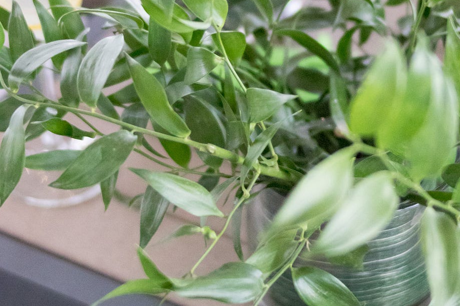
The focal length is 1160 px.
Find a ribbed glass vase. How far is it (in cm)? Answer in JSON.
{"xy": [369, 283], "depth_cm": 80.6}
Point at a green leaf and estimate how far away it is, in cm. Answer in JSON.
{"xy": [441, 265], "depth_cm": 59.4}
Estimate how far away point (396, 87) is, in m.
0.55
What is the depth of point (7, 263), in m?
0.94
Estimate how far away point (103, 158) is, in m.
0.68
